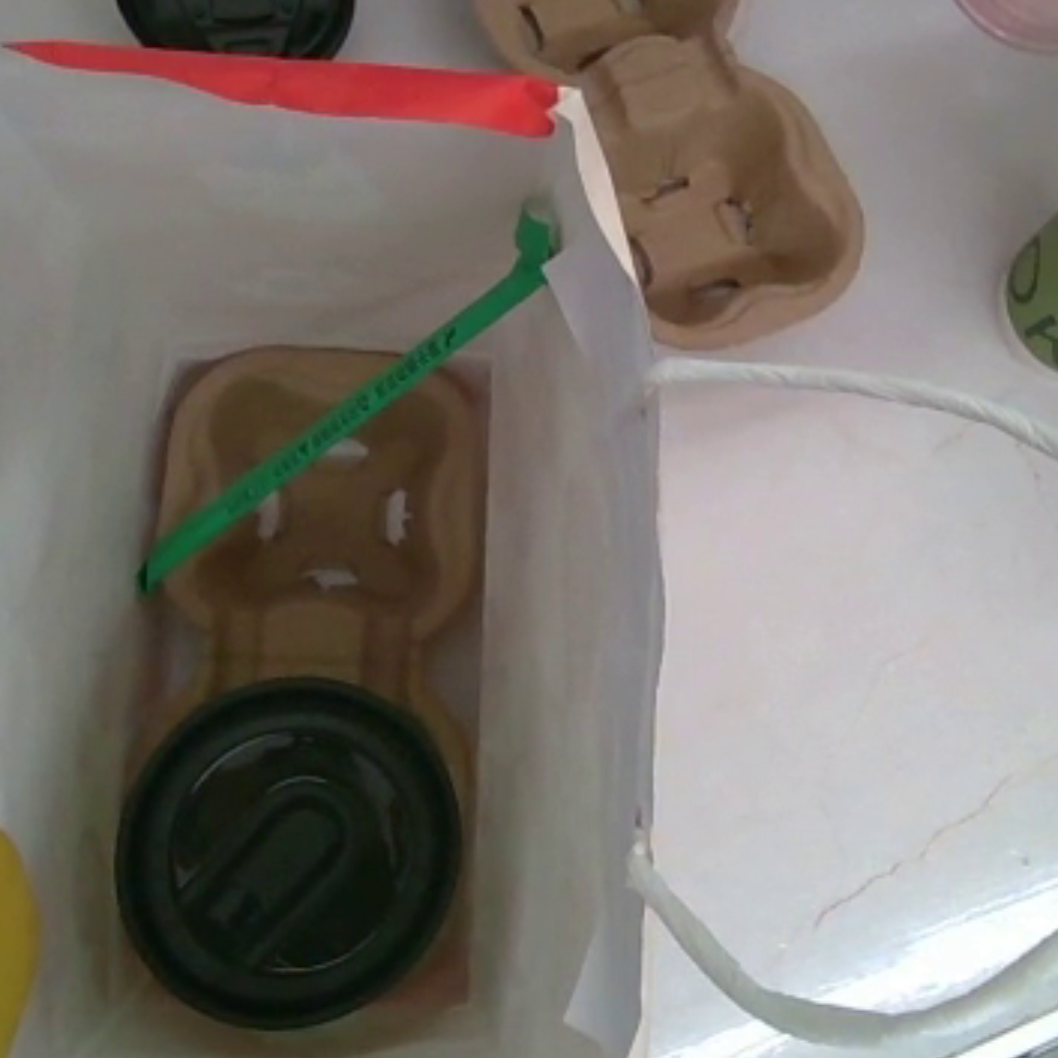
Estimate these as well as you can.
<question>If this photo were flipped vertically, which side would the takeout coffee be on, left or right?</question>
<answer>Left</answer>
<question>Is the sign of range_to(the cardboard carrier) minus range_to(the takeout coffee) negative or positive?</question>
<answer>Positive</answer>
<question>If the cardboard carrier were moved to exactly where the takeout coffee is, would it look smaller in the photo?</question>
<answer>No</answer>
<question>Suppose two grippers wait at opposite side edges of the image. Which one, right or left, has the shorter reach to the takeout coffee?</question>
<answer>Left</answer>
